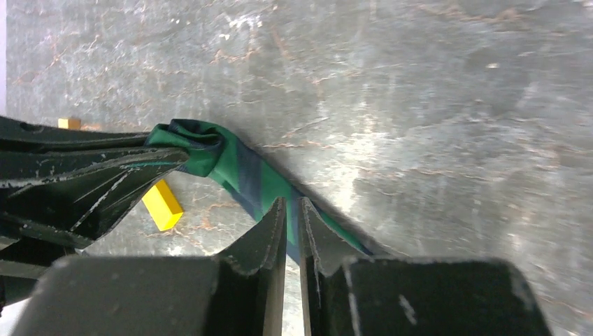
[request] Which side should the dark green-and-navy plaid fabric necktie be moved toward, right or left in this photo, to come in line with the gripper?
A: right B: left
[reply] A: right
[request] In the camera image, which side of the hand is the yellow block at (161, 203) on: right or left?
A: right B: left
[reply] B: left
